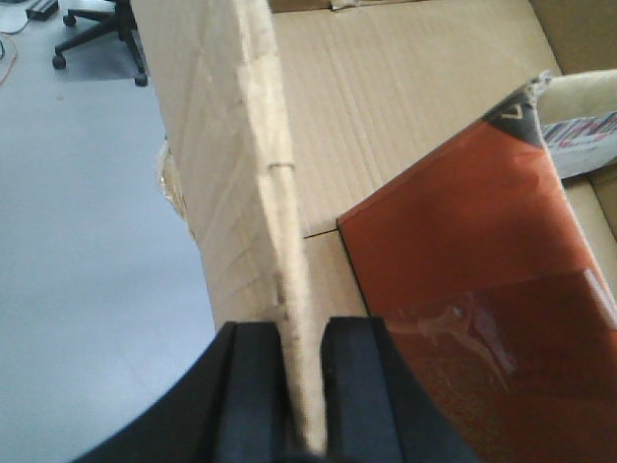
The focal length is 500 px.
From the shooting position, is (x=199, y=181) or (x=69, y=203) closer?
(x=199, y=181)

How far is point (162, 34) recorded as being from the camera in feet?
0.56

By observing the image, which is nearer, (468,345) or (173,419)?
(173,419)

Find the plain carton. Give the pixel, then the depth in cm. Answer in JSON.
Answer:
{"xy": [225, 137], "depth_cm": 11.9}

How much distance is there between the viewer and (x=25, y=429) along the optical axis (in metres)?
1.02

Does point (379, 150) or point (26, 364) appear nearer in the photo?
point (379, 150)

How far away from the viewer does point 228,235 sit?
0.14m

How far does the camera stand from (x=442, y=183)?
22.5 centimetres

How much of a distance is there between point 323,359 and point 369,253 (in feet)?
0.60

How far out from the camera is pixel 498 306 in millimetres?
216

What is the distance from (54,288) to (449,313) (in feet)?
3.39

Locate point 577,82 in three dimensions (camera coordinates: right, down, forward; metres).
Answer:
(0.108, -0.060, 0.204)

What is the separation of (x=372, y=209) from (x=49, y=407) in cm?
101.7

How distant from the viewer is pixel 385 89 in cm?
33.4

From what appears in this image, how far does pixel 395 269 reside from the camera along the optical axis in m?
0.27

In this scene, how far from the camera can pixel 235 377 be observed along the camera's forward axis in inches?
3.63

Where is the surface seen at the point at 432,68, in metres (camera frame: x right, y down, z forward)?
(0.087, -0.114, 0.351)

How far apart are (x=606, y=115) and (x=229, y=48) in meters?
0.21
